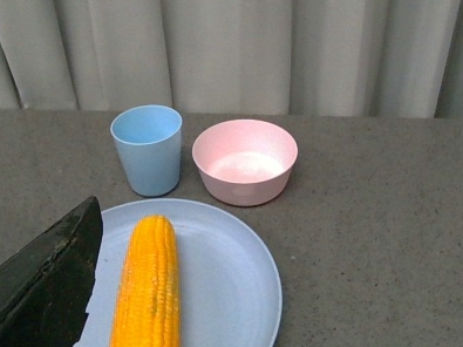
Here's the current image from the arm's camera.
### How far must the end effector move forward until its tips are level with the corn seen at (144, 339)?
0.122 metres in the pointing direction.

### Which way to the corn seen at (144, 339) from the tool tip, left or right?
left

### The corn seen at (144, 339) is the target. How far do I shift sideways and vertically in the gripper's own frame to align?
It's 0.079 metres left and 0.234 metres down in the gripper's frame.

